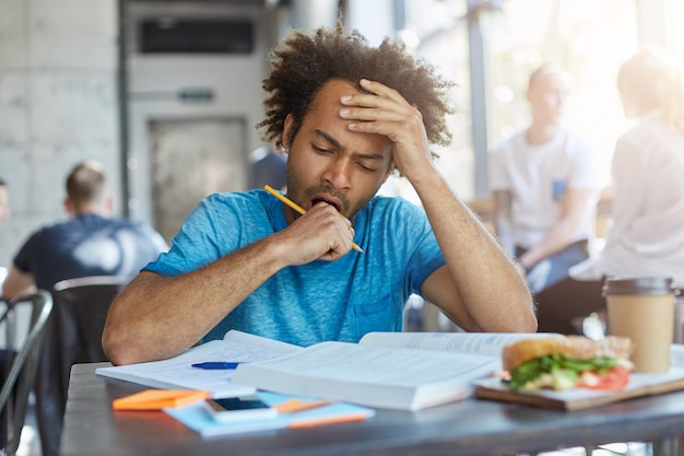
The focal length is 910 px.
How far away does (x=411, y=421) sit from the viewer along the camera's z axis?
0.72 m

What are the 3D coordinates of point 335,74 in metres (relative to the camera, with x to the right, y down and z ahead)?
(-0.01, -0.29, 1.71)

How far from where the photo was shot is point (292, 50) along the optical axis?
1832 millimetres

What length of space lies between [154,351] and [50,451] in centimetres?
170

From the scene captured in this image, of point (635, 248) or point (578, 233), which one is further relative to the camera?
point (578, 233)

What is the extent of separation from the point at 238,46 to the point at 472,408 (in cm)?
1151

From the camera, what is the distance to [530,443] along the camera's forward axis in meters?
0.68

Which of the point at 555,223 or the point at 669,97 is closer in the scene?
the point at 669,97

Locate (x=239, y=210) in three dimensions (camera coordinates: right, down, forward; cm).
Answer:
(-18, -3, 163)

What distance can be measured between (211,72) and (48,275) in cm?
831

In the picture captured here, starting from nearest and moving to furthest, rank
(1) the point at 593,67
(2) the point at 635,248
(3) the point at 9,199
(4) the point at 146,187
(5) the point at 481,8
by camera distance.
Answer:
1. (2) the point at 635,248
2. (1) the point at 593,67
3. (5) the point at 481,8
4. (3) the point at 9,199
5. (4) the point at 146,187

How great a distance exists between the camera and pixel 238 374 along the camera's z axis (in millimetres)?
916

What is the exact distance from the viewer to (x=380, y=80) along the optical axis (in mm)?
1698

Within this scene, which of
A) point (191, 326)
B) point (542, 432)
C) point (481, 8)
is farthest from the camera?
point (481, 8)

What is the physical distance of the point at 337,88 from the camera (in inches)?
66.3

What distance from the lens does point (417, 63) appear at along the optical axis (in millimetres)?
1759

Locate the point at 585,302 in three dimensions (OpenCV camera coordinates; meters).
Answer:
(0.87, 0.26, 3.26)

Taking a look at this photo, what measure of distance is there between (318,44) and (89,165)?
2.63m

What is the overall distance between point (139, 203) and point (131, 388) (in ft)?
35.4

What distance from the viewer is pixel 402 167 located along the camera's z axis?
1.54m

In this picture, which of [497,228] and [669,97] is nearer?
[669,97]

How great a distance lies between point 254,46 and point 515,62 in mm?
7074

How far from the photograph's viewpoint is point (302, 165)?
1.62m
